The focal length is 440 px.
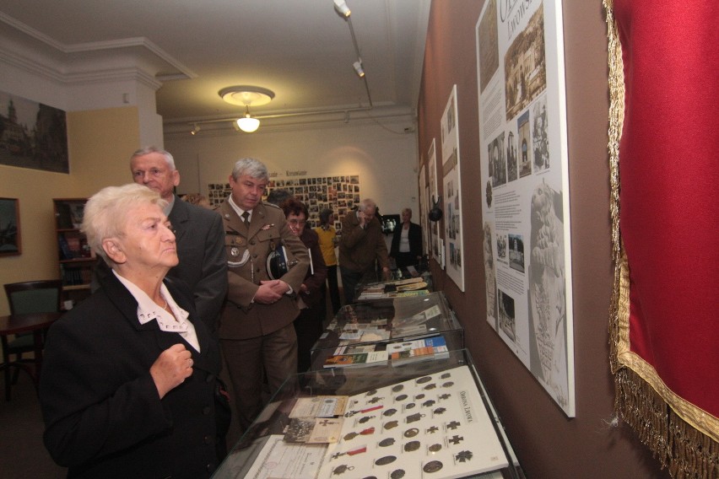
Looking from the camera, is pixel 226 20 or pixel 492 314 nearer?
pixel 492 314

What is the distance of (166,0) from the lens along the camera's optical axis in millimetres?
4859

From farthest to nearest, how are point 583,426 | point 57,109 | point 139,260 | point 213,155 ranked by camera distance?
point 213,155, point 57,109, point 139,260, point 583,426

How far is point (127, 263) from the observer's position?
1483 millimetres

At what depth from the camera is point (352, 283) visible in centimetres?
622

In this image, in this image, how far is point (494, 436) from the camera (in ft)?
3.88

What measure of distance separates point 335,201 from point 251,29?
15.9ft

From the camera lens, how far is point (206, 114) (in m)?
9.53

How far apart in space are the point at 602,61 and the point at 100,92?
7264mm

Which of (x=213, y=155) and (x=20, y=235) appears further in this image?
(x=213, y=155)

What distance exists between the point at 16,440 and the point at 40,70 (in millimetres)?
4945

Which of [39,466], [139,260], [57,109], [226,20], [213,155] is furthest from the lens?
[213,155]

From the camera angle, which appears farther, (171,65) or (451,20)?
(171,65)

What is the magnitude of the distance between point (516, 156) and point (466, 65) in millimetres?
1031

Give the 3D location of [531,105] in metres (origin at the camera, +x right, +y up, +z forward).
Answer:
(0.41, 0.32, 1.06)

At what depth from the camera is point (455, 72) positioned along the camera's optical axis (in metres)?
2.44

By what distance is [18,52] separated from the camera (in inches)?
223

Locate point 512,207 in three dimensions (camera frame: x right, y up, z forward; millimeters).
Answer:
(437, 93, 1261)

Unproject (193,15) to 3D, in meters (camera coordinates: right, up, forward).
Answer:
(-1.96, 2.65, 5.22)

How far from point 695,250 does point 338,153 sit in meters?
9.85

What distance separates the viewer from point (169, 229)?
1572 millimetres

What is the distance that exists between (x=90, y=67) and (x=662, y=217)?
24.9ft

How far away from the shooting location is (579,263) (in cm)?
89
